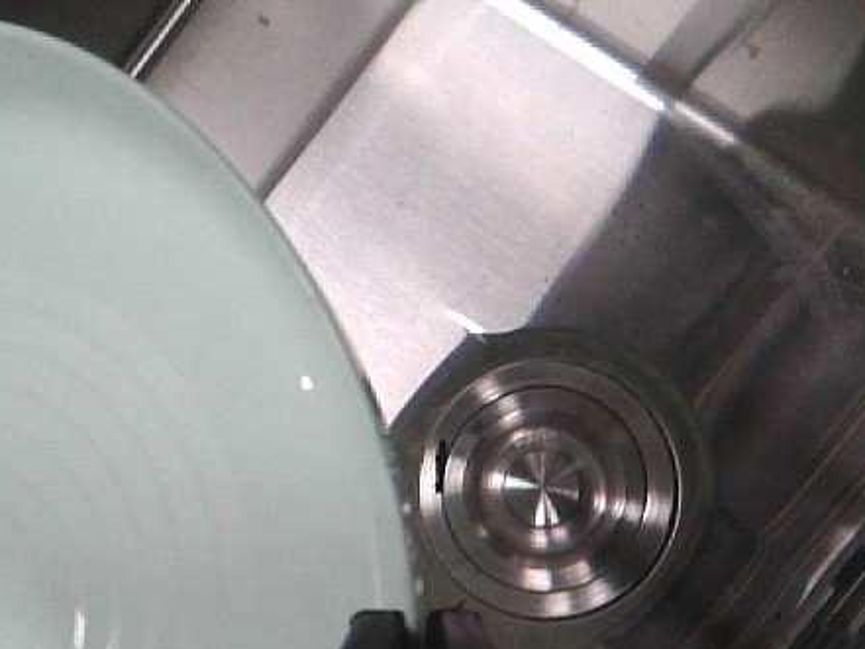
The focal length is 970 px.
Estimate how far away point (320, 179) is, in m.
0.46
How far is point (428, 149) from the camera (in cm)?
44.6
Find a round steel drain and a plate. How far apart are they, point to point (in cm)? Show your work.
Round steel drain: pixel (548, 491), depth ≈ 41.7 cm
Plate: pixel (95, 504), depth ≈ 15.5 cm
Offset across the image ≈ 10.7 cm
Depth offset = 41.7 − 15.5 = 26.2 cm
Total distance = √(offset across the image² + depth offset²) = √(10.7² + 26.2²) = 28.3 cm
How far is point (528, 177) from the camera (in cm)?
43.4
